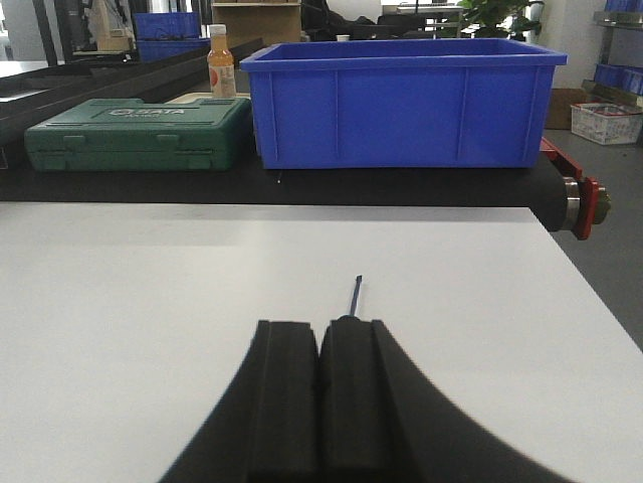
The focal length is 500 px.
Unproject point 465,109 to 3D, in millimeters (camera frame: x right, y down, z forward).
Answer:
(219, -175, 750)

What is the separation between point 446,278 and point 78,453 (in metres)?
0.395

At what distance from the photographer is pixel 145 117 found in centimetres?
87.8

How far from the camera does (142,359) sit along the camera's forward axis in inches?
17.89

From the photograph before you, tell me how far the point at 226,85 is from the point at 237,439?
1.250 meters

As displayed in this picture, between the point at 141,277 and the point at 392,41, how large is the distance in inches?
28.20

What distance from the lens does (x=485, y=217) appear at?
2.358 ft

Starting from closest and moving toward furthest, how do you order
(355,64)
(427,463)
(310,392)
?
1. (427,463)
2. (310,392)
3. (355,64)

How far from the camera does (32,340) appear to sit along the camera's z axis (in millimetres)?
486

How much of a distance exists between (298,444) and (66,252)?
67.1cm

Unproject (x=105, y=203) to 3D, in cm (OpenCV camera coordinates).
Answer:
(-34.9, -3.5, 81.5)

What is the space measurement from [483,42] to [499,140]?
34.4 centimetres

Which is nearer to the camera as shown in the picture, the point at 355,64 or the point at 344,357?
the point at 344,357

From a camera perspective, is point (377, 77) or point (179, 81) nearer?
point (377, 77)

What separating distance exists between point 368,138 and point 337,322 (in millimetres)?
697

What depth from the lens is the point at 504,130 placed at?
0.759 m

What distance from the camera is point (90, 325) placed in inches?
19.93

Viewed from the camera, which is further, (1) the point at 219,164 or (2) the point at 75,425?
(1) the point at 219,164

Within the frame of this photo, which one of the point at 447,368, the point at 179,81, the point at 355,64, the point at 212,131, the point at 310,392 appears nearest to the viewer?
the point at 310,392

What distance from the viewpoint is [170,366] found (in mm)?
445

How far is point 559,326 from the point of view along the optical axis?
0.479 meters

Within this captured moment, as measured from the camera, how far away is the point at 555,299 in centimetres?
52.2

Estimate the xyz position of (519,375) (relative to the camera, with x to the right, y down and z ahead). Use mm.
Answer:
(168, 126, 419)
